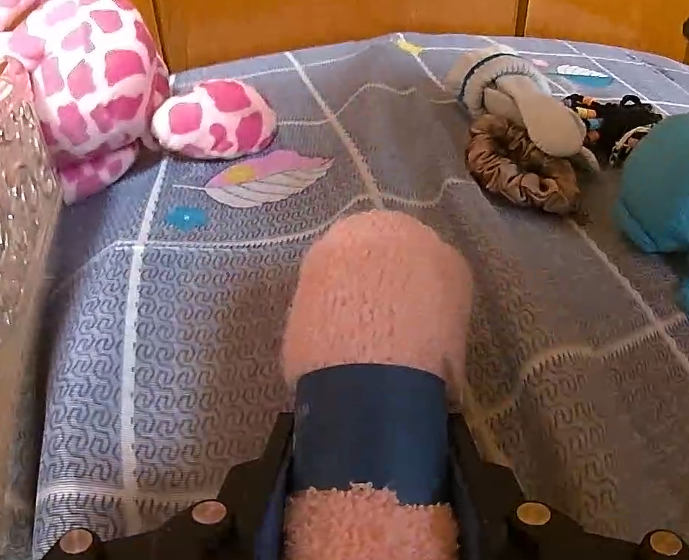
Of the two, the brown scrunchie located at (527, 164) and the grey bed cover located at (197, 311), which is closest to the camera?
grey bed cover
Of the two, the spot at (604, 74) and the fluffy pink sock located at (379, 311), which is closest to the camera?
fluffy pink sock located at (379, 311)
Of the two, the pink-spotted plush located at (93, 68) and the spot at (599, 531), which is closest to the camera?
spot at (599, 531)
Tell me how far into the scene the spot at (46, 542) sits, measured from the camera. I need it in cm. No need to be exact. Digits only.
9
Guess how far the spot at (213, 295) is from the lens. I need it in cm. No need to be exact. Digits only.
17
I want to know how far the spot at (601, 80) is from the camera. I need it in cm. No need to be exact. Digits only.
36
